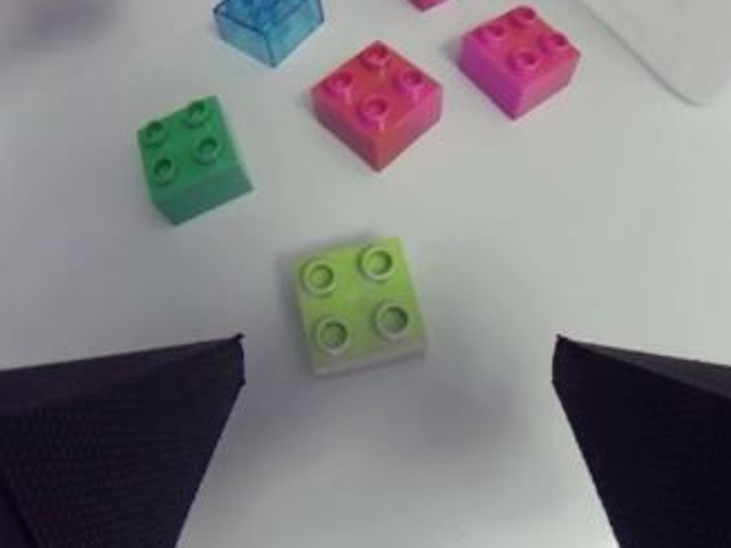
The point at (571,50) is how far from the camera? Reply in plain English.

Roughly 6.2 inches.

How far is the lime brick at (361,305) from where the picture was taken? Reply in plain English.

5.4 inches.

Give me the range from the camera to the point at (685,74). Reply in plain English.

It's roughly 6.9 inches from the lens.

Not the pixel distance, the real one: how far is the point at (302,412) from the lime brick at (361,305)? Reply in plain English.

About 1.5 inches apart.

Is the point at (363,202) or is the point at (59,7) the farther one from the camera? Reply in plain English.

the point at (59,7)

